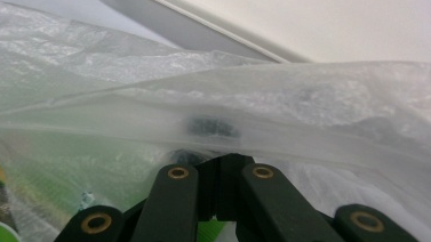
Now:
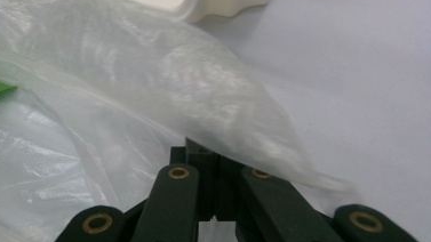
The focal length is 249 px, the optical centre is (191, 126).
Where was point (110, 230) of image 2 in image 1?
on the gripper
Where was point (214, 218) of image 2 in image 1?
moved
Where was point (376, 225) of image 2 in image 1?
on the gripper
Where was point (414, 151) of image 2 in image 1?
out of view
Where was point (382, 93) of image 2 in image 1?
out of view
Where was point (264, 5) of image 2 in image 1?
out of view
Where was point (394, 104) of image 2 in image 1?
out of view
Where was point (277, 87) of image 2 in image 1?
out of view
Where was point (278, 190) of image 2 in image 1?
on the gripper
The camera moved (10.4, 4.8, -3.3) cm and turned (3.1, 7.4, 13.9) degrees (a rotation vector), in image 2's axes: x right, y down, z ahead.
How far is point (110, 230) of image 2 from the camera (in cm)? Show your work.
Match in image 1: it moves with the camera, so can't triangulate
Depth ≈ 5.4 cm
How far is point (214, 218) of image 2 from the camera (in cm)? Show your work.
Match in image 1: it moved, so can't triangulate
Depth ≈ 8.3 cm
